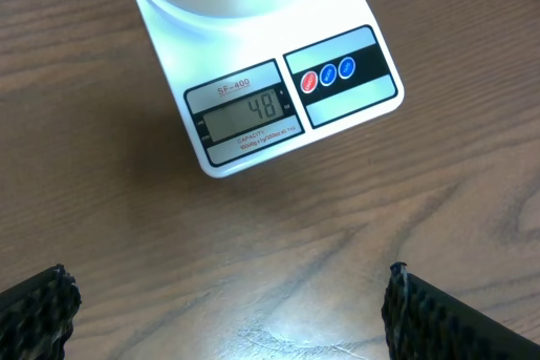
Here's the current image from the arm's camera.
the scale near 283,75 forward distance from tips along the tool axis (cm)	17
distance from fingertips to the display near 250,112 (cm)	15
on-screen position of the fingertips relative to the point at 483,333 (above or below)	above
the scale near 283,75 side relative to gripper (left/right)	right
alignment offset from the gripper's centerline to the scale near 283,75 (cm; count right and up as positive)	(4, 3)
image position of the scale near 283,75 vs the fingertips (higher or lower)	higher
